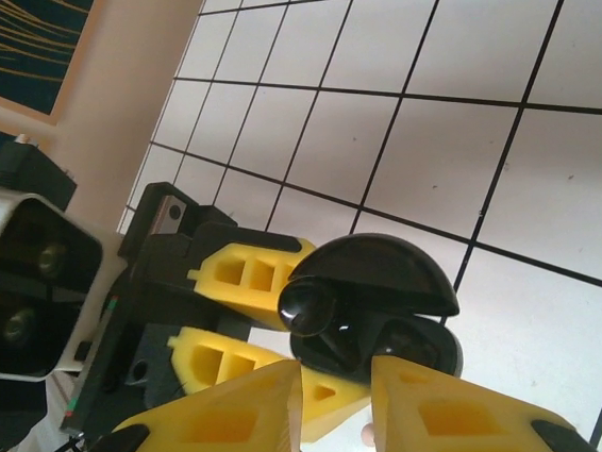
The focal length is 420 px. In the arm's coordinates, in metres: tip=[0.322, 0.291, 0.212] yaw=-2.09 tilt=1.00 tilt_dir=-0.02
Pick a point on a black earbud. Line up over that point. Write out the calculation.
Black earbud: pixel (308, 301)
Going straight down, the gripper lands at: (543, 381)
Gap right in the image: about -0.012 m
Gap up in the image: about 0.019 m
Image right, in the arm's axes = (cos(yaw), sin(yaw)) = (cos(-2.09), sin(-2.09)) = (-0.496, -0.868)
Image up, in the arm's axes = (-sin(yaw), cos(yaw)) = (0.868, -0.496)
Move = gap right * image right + gap up * image up = -0.012 * (-0.496, -0.868) + 0.019 * (0.868, -0.496) = (0.022, 0.001) m
Target = tip + move = (0.322, 0.291) + (0.022, 0.001) = (0.344, 0.292) m
Length of the move = sqrt(0.022^2 + 0.001^2) = 0.022 m
Lined up to begin with (within 0.02 m)? 0.022 >= 0.02, so no
